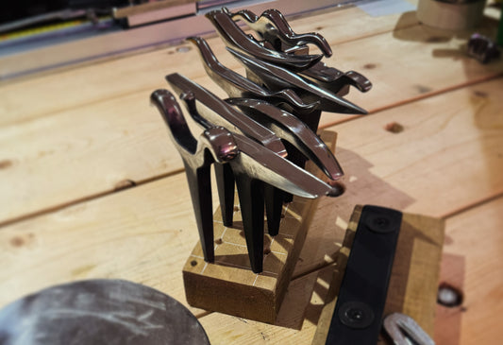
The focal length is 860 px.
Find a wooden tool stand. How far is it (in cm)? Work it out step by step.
Location: (236, 269)
Opposite edges: (206, 307), (334, 133)
Size in pixels = √((334 - 206)² + (307 - 133)²) = 216 px
Physical size ≈ 17.5 cm
Depth = focal length · physical size / size in pixels = 860 · 17.5 / 216 = 69.7 cm
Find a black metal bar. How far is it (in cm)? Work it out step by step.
Location: (366, 279)
Opposite edges: (349, 343), (384, 208)
Size in pixels = √((384 - 349)² + (343 - 208)²) = 139 px
Physical size ≈ 11.7 cm
Depth = focal length · physical size / size in pixels = 860 · 11.7 / 139 = 72.4 cm
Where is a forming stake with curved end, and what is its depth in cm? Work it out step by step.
Location: (295, 83)
Opposite edges: (226, 48), (365, 113)
Size in pixels = √((365 - 226)² + (113 - 48)²) = 153 px
Physical size ≈ 12.7 cm
Depth = focal length · physical size / size in pixels = 860 · 12.7 / 153 = 71.4 cm
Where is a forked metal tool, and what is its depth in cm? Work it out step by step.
Location: (242, 167)
Opposite edges: (151, 97), (311, 198)
Size in pixels = √((311 - 151)² + (198 - 97)²) = 189 px
Physical size ≈ 13.9 cm
Depth = focal length · physical size / size in pixels = 860 · 13.9 / 189 = 63.2 cm
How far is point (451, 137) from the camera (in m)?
0.95
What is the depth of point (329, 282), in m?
0.74
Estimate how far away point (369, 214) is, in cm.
78.7
